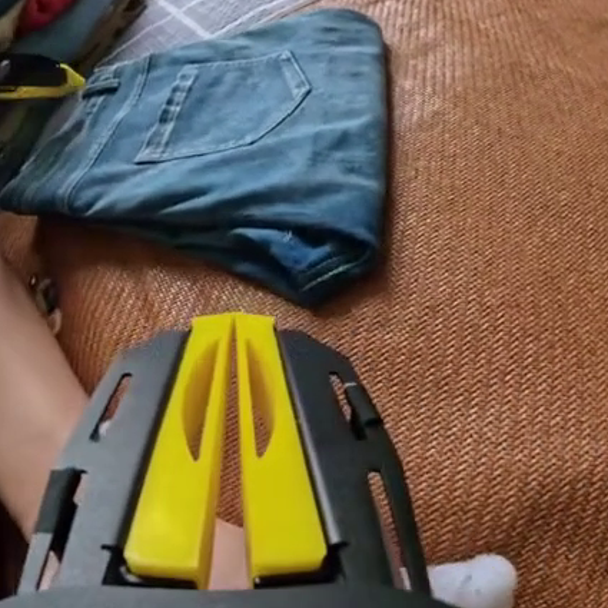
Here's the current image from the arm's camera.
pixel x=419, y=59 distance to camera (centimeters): 38.8
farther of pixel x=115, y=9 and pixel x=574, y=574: pixel x=115, y=9
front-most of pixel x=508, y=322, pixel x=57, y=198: pixel x=508, y=322
